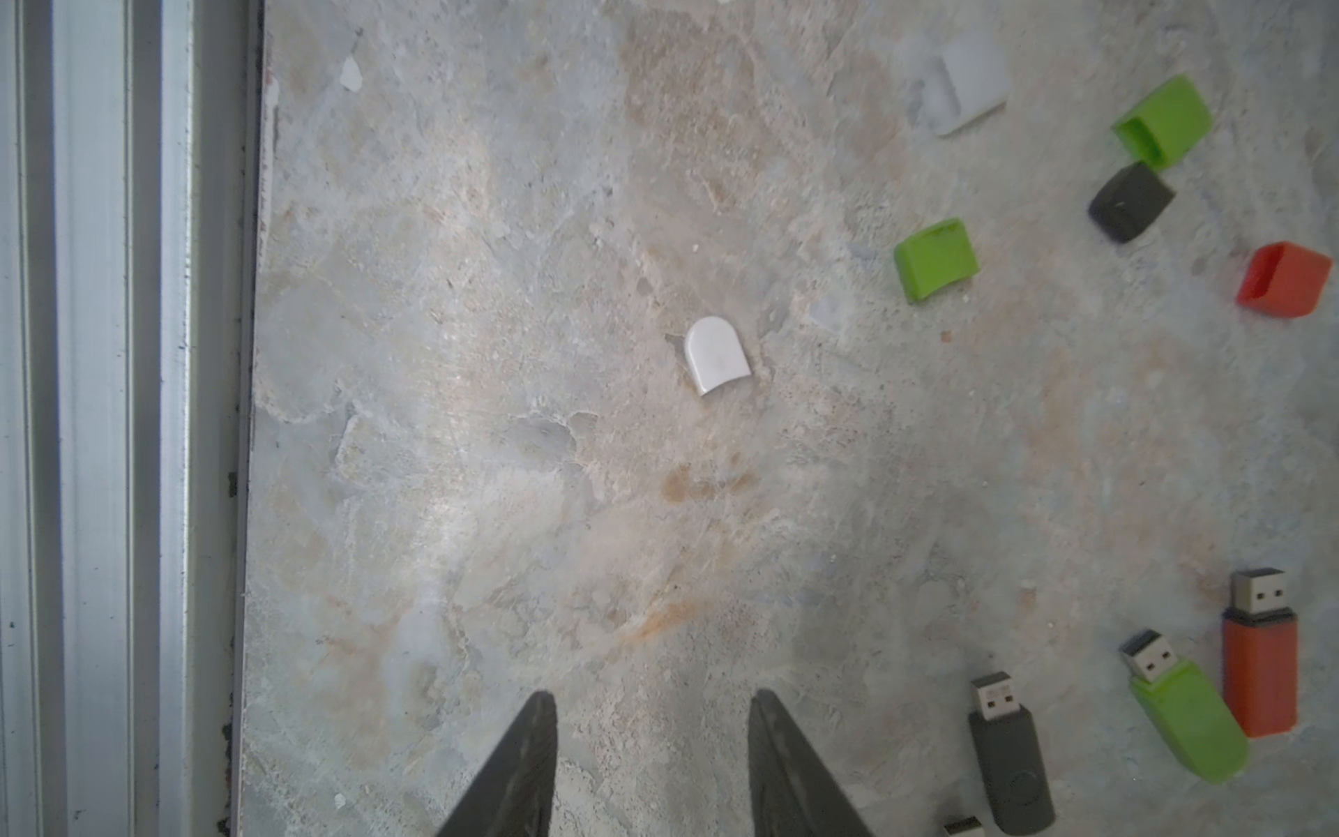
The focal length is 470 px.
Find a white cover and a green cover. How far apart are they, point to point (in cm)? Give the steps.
White cover: pixel (715, 355), depth ≈ 14.6 cm
Green cover: pixel (936, 259), depth ≈ 14.3 cm
Gap in the image plane ≈ 7.2 cm
Depth gap = 14.6 - 14.3 = 0.3 cm
Straight-line distance = √(gap in the image plane² + depth gap²) = √(7.2² + 0.3²) = 7.2 cm
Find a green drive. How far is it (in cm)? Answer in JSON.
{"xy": [1185, 713], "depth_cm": 15.8}
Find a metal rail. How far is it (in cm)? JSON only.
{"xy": [110, 434], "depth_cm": 14.6}
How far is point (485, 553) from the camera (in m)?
0.155
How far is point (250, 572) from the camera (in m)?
0.154
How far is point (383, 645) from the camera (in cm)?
15.7
